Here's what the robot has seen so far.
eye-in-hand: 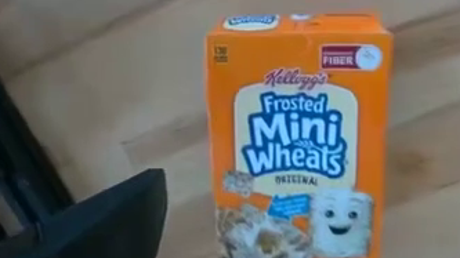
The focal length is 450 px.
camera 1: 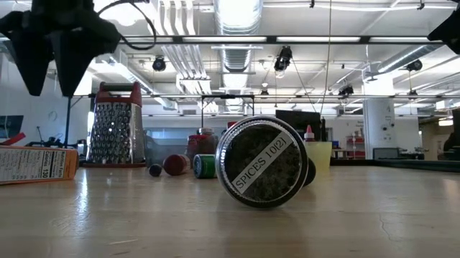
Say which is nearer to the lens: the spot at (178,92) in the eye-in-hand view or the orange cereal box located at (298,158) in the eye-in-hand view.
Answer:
orange cereal box located at (298,158) in the eye-in-hand view
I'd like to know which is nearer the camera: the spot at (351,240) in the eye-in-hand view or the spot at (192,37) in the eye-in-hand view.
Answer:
spot at (351,240) in the eye-in-hand view
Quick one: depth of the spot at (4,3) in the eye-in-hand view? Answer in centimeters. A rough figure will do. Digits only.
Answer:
24
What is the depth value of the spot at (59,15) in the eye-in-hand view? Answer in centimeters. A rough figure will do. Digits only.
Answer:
23
